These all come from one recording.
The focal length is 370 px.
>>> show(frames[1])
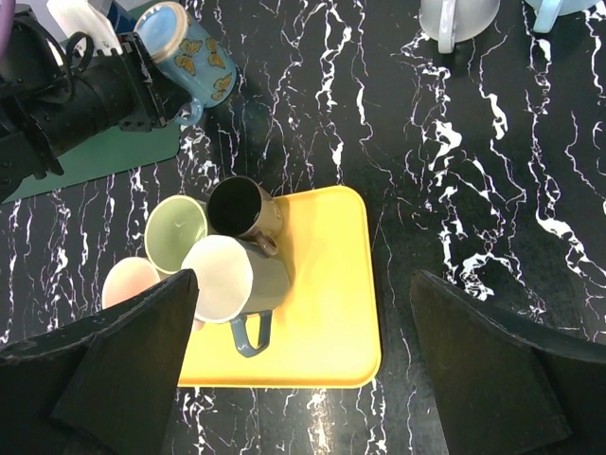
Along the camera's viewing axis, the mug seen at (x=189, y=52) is 44 cm out.
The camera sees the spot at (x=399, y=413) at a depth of 38 cm.
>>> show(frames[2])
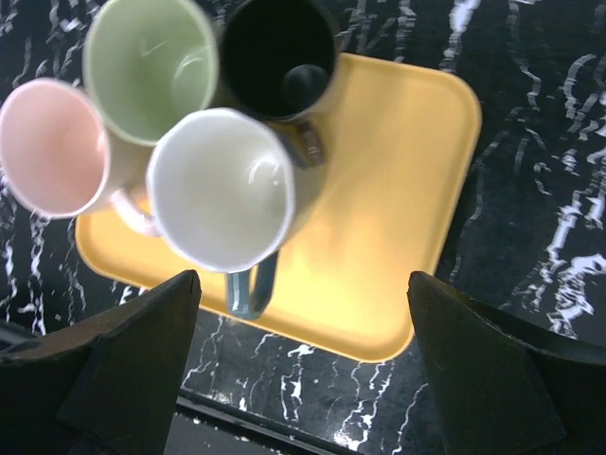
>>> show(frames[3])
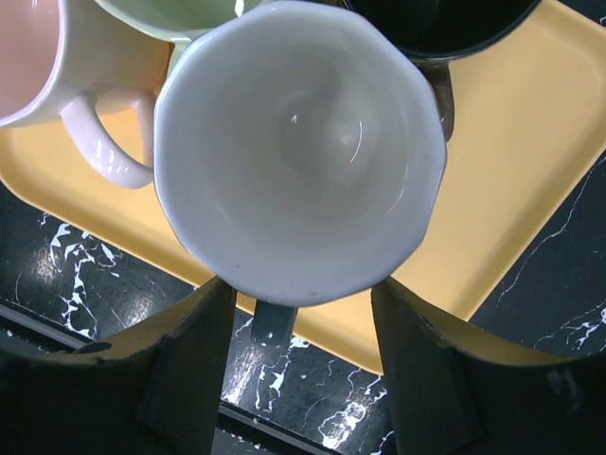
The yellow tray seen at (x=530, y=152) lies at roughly 20 cm from the camera.
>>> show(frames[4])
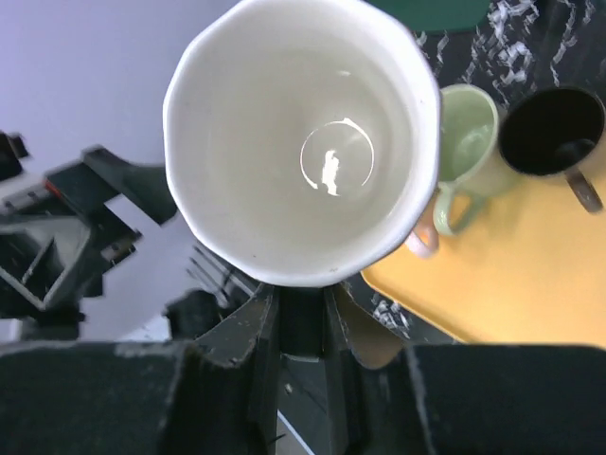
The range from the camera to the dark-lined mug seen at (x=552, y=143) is 32 cm.
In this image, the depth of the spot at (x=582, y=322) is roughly 30 cm.
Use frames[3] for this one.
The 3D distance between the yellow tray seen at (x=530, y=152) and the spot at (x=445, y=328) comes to 16 cm.
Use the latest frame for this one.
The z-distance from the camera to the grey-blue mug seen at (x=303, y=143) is 12 cm.
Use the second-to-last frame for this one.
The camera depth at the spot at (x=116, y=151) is 14 cm.
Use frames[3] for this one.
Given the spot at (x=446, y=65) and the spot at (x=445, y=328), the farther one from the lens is the spot at (x=446, y=65).
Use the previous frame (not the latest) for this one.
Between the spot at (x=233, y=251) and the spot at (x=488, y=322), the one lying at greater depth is the spot at (x=488, y=322).
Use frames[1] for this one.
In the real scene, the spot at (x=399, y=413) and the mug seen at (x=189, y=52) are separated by 47 cm, point to point.
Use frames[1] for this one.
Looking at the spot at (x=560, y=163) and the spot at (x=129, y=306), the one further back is the spot at (x=560, y=163).
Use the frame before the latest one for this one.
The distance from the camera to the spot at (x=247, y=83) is 10 cm.
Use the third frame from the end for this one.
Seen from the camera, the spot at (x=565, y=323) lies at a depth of 27 cm.
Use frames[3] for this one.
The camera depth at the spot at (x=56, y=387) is 5 cm.
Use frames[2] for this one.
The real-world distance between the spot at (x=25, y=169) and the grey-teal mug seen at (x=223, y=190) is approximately 15 cm.
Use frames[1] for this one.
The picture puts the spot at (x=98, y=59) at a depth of 37 cm.
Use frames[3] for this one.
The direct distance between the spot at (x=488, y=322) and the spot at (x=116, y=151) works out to 23 cm.
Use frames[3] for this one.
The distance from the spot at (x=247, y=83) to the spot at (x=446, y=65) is 7 cm.
